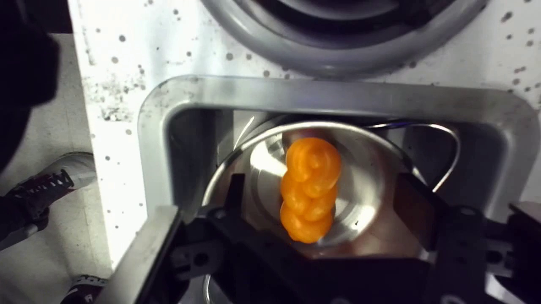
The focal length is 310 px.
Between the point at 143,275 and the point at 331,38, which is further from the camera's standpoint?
the point at 331,38

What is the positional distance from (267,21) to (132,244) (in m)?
0.095

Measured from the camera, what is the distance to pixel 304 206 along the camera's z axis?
0.167 metres

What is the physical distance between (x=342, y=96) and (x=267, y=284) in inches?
3.37

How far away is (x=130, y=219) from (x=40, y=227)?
0.845 metres

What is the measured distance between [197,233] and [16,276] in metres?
1.163

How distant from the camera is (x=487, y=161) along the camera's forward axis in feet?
0.480

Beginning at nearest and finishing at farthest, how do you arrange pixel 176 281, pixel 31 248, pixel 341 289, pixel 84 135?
1. pixel 341 289
2. pixel 176 281
3. pixel 84 135
4. pixel 31 248

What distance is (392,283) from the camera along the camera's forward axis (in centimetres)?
8.5

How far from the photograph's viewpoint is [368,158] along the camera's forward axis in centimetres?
17.3

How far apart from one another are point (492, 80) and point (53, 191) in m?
0.870

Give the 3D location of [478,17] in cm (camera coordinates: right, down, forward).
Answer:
(8.6, -5.6, 12.8)

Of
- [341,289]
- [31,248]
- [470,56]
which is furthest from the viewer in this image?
[31,248]

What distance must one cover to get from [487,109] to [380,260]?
0.291ft

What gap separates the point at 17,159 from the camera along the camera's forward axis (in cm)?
80.2

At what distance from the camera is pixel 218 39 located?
136mm

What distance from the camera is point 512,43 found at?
0.431 ft

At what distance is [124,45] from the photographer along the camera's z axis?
0.139 metres

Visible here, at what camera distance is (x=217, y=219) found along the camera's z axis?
0.113 metres

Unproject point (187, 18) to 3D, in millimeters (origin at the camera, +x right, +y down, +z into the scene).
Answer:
(-36, -58, 134)

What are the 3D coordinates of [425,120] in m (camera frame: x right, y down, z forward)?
(0.070, -0.014, 0.140)

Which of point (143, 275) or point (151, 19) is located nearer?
point (143, 275)

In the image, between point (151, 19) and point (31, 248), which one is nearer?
point (151, 19)
